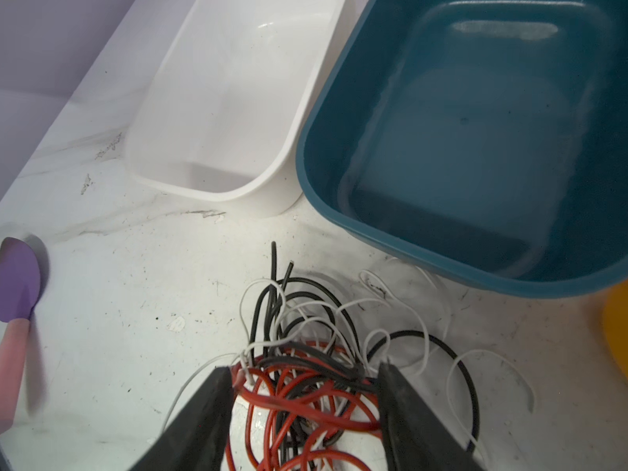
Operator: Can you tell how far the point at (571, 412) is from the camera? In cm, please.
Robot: ~14.5 centimeters
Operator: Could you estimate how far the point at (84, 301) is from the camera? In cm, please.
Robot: ~26.5 centimeters
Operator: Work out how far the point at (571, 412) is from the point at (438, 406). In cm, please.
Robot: ~6.2 centimeters
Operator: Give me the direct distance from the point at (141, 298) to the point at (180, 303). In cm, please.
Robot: ~4.7 centimeters
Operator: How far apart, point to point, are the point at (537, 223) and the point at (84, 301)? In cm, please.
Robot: ~39.5 centimeters
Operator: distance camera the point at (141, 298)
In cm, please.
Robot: ~24.4 centimeters
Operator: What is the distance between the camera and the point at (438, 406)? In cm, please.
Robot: ~16.0 centimeters
